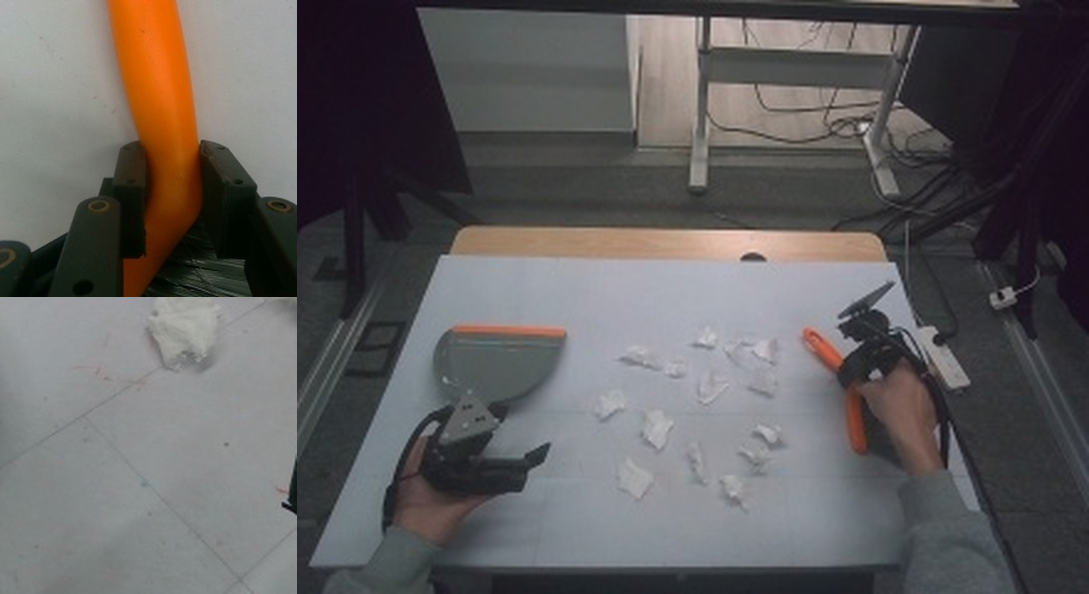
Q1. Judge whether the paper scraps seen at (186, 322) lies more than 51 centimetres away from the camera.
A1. Nope.

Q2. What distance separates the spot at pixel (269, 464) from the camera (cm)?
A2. 17.5

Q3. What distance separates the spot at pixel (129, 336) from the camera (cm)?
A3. 21.2

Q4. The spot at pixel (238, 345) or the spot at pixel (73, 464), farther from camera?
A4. spot at pixel (238, 345)

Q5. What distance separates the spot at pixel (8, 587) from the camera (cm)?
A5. 14.1

